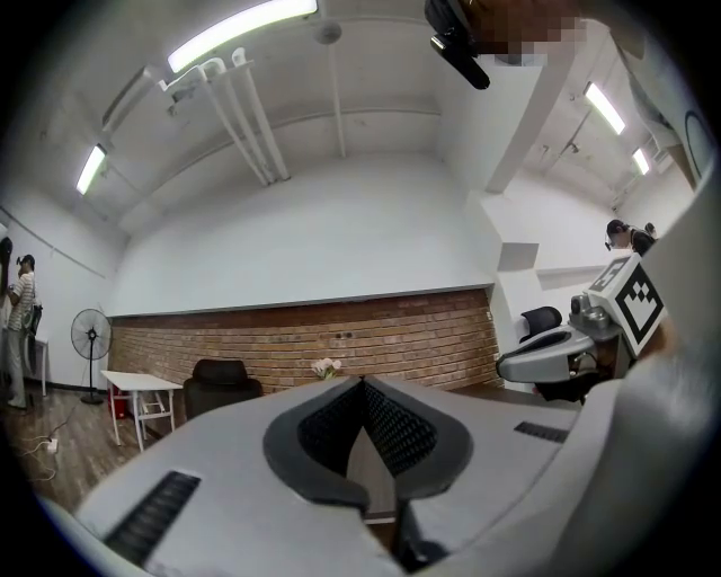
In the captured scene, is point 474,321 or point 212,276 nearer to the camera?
point 474,321

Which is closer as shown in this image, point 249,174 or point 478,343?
point 478,343

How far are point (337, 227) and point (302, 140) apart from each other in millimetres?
1215

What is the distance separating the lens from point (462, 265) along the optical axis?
110.2cm

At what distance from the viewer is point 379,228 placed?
1.238 metres

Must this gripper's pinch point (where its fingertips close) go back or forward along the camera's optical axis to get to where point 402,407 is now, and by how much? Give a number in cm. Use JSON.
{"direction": "back", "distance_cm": 4.4}

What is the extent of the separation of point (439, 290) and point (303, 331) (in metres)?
0.972

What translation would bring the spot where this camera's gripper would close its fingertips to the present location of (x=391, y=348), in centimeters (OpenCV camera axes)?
(18.8, 33.7, 95.2)

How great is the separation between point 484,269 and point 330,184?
1528 mm

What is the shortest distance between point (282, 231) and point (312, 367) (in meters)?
1.069

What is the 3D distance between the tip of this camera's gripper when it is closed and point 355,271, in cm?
102.6

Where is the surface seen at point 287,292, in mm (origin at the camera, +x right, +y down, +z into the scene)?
(-496, 23, 1090)

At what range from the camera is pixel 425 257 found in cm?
113.3

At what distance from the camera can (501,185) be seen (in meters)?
1.020

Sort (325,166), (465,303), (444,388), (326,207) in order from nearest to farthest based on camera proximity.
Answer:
(444,388) < (465,303) < (326,207) < (325,166)

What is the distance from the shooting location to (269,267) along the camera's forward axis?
3.827ft

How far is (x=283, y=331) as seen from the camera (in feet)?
3.723

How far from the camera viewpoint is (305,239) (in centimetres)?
123.5

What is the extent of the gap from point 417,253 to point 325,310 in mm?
770

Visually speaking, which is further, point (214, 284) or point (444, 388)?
point (214, 284)

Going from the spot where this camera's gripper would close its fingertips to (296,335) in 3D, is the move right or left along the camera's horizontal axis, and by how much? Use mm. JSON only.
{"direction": "left", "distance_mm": 460}

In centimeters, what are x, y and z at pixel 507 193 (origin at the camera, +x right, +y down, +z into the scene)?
(126.3, -83.1, 107.9)

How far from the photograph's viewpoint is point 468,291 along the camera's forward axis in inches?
45.83

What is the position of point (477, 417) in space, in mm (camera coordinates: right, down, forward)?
(40, 45, 44)

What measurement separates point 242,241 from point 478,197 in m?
1.961

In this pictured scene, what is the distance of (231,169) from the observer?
1495 millimetres

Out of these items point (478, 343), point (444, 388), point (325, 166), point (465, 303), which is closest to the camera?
point (444, 388)
